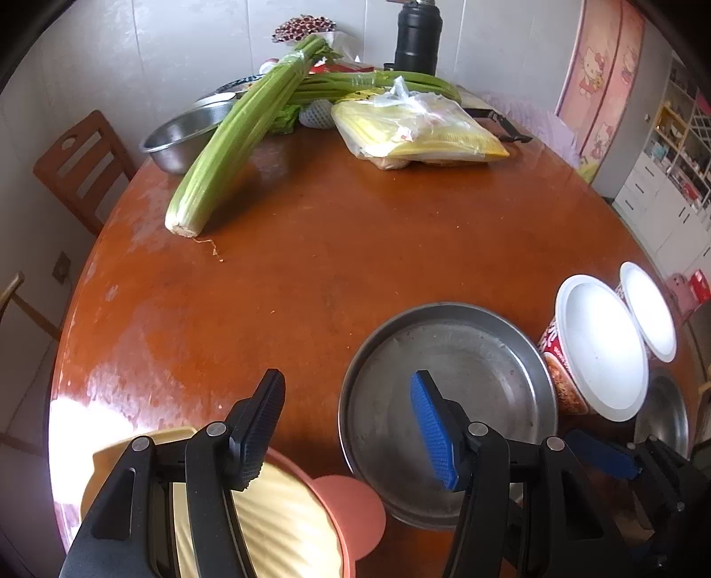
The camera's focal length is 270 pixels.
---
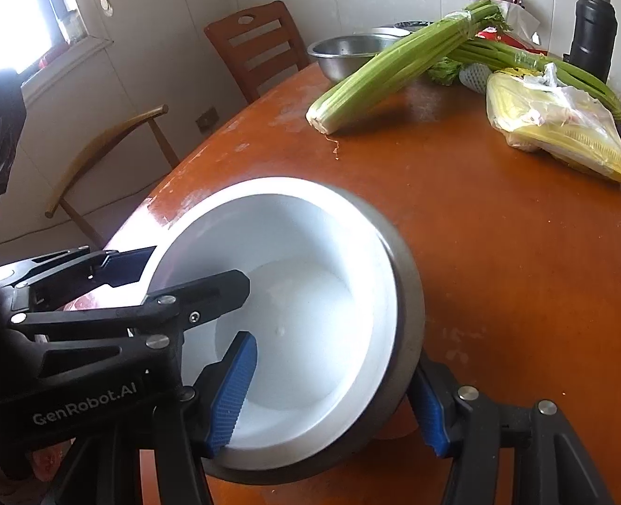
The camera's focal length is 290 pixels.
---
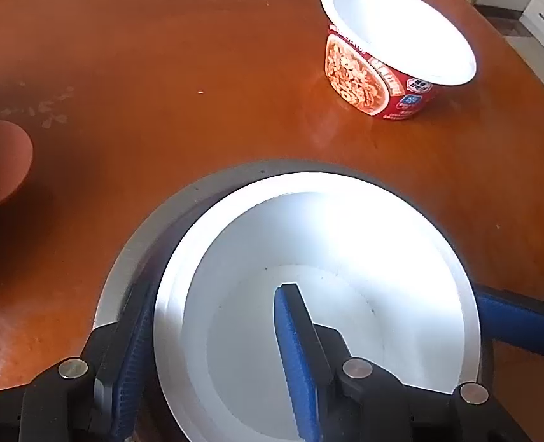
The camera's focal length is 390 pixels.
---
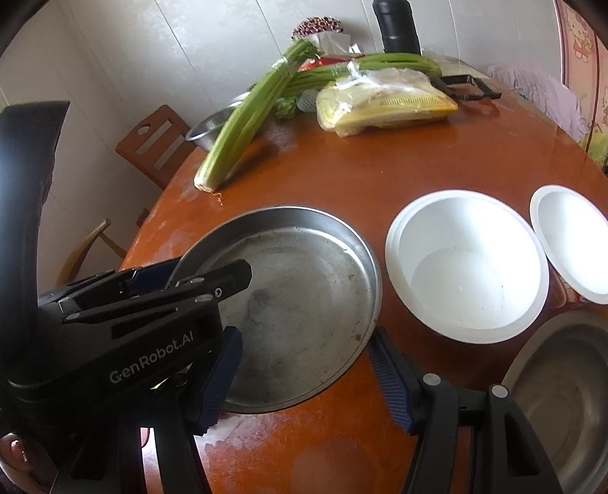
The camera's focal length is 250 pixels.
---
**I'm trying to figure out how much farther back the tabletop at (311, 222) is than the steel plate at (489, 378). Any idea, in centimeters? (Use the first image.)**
about 7.6cm

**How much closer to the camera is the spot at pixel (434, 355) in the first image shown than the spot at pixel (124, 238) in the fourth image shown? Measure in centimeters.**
78.8cm

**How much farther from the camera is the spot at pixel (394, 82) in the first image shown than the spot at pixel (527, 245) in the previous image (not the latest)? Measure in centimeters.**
3.4cm

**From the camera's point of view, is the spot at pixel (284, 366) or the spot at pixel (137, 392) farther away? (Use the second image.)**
the spot at pixel (284, 366)

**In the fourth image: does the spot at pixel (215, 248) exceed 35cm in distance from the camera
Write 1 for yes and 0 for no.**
0

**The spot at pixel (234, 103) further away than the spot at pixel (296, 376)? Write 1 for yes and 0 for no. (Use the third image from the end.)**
1

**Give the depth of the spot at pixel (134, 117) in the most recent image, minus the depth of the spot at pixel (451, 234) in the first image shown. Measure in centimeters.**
75.3cm

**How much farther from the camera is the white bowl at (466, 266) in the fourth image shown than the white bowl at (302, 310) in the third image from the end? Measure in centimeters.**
2.9cm

